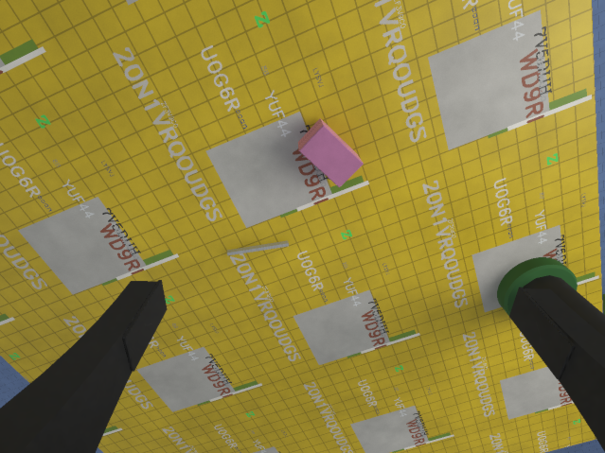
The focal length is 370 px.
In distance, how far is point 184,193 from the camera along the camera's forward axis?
0.40m

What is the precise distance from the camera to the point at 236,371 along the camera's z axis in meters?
0.52

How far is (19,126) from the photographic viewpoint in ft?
1.19

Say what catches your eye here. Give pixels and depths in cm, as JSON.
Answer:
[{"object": "block", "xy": [329, 153], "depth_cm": 34.7}]

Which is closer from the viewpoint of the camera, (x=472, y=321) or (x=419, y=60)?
(x=419, y=60)

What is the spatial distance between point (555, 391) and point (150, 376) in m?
0.61

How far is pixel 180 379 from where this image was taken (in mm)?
521

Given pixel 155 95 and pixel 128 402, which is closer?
pixel 155 95

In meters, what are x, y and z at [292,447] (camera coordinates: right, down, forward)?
(-0.017, 0.363, 0.598)

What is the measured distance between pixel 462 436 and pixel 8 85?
0.77m

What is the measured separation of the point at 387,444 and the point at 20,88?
0.69 m

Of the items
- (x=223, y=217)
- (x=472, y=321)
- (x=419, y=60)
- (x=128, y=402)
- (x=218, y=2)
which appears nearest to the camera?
(x=218, y=2)

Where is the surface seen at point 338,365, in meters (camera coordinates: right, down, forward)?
(0.051, 0.198, 0.520)

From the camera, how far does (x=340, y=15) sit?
12.98 inches

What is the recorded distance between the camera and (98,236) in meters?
0.42

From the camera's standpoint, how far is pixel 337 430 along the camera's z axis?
1.914ft

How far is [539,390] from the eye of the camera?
1.834 ft

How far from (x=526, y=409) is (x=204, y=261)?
55.1 centimetres
